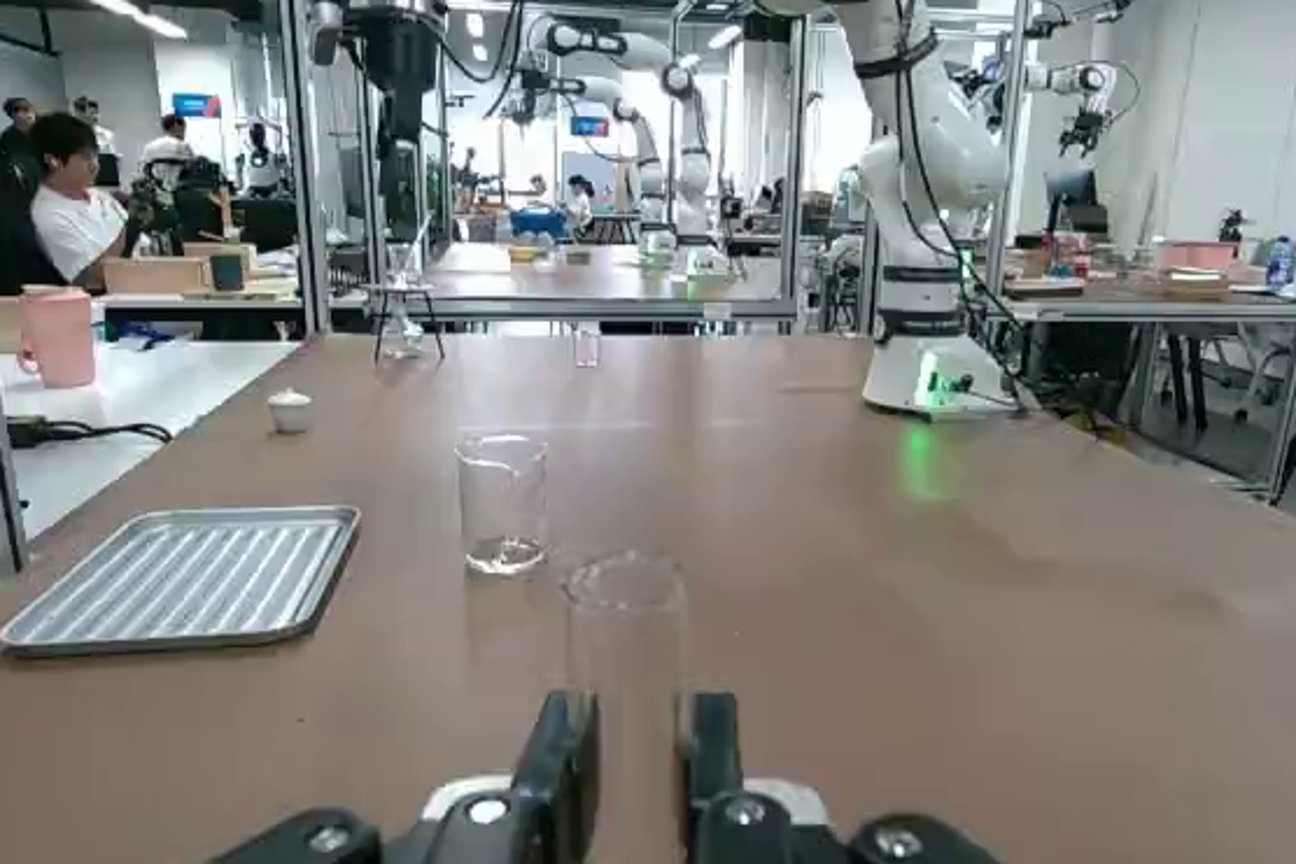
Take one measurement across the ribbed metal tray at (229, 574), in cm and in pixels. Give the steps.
Real size ≈ 21.0 cm
Edges: (49, 587), (339, 569)
Size in pixels = √((339 − 49)² + (587 − 569)²) = 291 px
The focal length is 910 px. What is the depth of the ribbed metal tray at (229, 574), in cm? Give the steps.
Depth = focal length × real size / size in pixels = 910 × 21.0 / 291 = 65.7 cm
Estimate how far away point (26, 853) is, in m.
0.420
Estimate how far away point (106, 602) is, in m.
0.661
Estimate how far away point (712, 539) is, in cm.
82.0
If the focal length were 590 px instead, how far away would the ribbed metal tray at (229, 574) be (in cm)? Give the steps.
Depth = focal length × real size / size in pixels = 590 × 21.0 / 291 = 42.6 cm
